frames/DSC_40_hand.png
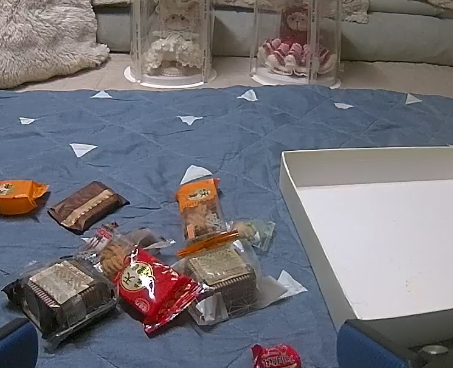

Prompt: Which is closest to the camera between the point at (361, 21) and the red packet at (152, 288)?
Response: red packet at (152, 288)

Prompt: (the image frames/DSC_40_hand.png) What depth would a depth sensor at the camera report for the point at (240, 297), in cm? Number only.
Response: 40.6

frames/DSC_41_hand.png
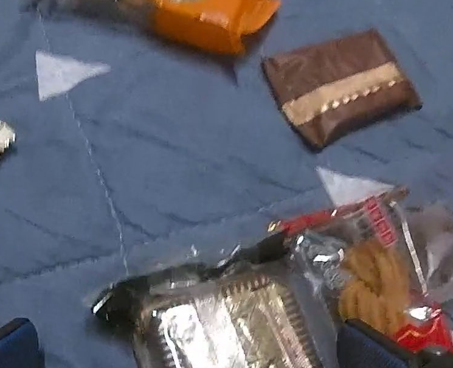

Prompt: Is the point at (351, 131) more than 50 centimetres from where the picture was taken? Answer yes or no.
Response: no

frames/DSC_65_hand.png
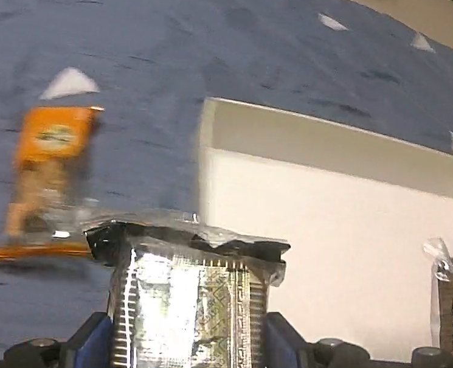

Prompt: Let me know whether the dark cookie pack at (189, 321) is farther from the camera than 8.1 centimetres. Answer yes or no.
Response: yes

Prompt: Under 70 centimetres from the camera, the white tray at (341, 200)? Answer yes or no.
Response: yes

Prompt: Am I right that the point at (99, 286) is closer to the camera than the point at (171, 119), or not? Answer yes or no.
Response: yes

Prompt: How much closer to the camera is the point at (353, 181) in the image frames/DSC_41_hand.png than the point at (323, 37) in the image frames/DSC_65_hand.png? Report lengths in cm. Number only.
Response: 29.9

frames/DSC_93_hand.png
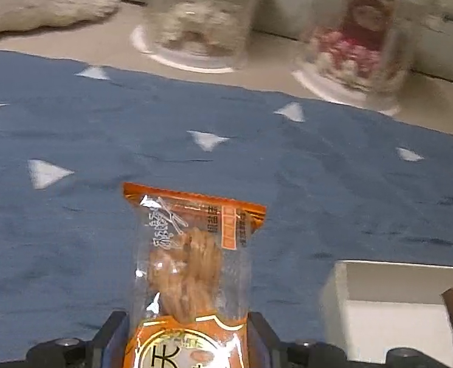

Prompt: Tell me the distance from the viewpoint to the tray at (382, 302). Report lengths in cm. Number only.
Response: 40.6

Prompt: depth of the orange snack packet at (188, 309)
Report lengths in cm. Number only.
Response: 14.5

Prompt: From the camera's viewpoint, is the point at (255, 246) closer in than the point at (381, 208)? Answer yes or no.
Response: yes

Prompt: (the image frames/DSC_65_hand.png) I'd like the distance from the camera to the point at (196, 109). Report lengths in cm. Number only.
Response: 38.7

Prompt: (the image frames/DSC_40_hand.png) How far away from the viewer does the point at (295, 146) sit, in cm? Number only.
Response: 67.0

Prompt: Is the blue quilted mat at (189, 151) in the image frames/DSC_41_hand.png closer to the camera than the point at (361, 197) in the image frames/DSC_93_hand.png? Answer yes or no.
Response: yes

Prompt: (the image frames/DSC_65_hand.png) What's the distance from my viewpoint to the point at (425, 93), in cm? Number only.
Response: 54.8

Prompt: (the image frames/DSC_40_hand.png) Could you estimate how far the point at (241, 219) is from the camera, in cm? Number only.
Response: 53.3

